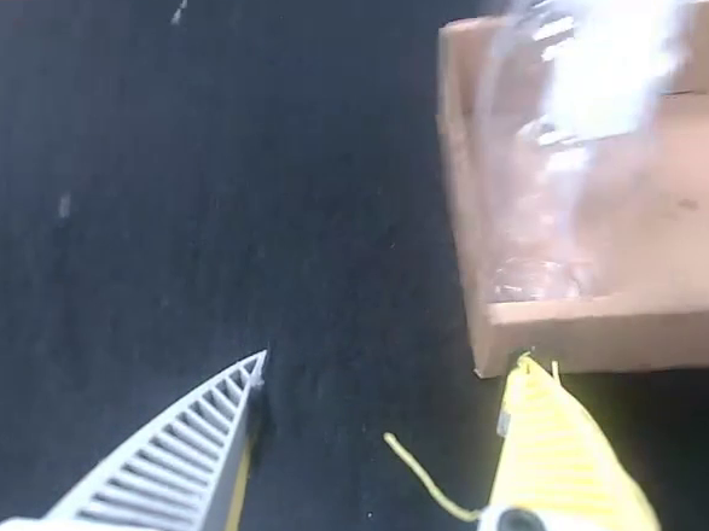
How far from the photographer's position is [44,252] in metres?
0.265

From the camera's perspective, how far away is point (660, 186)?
9.96 inches

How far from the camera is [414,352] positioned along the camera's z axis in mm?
225

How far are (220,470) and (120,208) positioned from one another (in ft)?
0.715

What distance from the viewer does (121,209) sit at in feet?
0.903

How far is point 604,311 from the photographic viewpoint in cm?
17.1

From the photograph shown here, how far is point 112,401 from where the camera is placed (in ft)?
0.739

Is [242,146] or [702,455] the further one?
[242,146]

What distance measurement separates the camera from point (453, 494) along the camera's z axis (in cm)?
19.6

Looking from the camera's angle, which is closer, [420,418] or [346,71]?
[420,418]

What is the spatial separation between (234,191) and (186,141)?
0.156 ft

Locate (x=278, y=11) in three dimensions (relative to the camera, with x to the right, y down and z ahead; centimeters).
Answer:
(-4.8, -16.1, 34.6)

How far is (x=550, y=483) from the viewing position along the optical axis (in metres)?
0.088

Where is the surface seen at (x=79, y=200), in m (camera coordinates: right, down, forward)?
(-0.143, -0.034, 0.280)

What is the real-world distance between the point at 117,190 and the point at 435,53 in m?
0.189

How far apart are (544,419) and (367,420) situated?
0.116m

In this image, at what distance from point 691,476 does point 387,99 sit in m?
0.215

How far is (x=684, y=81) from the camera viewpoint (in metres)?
0.278

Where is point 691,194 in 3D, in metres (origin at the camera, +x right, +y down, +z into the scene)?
(0.148, -0.031, 0.249)

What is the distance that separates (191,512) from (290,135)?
0.235 meters
